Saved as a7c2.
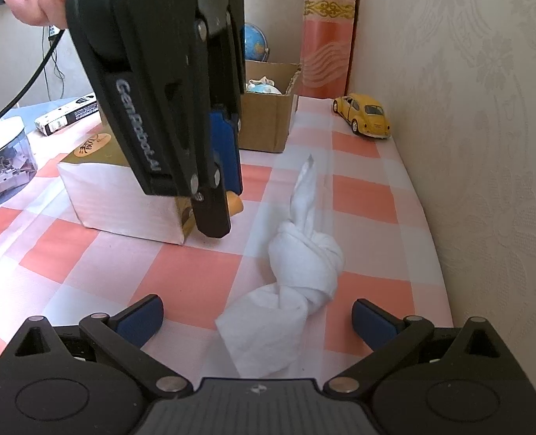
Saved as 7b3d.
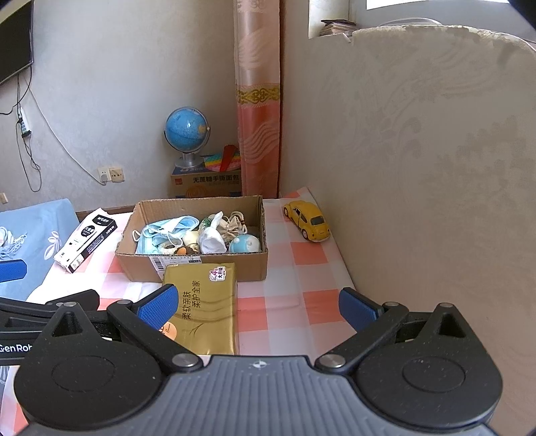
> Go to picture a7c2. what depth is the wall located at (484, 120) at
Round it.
15 cm.
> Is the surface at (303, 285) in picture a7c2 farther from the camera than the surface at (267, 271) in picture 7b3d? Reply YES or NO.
NO.
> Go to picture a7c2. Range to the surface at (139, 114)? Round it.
7 cm.
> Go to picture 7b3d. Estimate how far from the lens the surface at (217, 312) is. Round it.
26 cm.
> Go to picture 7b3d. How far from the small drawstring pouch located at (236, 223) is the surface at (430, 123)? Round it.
31 cm.
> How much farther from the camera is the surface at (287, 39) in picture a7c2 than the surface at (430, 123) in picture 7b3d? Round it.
89 cm.
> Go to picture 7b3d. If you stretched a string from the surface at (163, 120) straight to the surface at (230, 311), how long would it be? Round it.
116 cm.
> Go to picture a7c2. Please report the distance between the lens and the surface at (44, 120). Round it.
35 cm.
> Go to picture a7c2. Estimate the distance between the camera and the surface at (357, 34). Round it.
67 cm.
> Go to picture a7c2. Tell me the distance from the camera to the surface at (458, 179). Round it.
18 cm.
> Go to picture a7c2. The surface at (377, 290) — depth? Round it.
16 cm.
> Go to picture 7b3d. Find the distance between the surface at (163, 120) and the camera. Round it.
111 cm.
